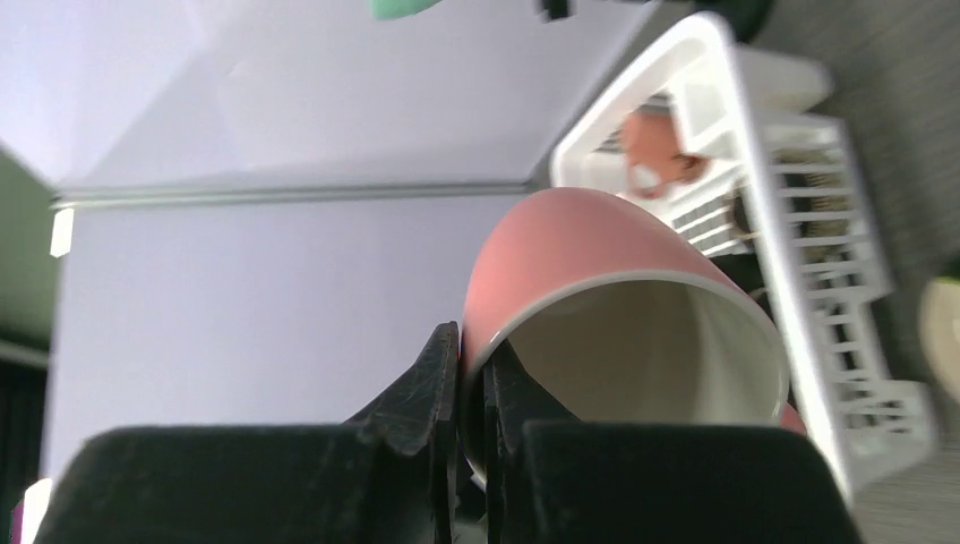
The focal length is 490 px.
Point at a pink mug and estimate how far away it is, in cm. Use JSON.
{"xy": [634, 329], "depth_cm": 17.2}
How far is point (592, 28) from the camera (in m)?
0.718
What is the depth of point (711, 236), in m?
0.573
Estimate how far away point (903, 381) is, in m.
0.397
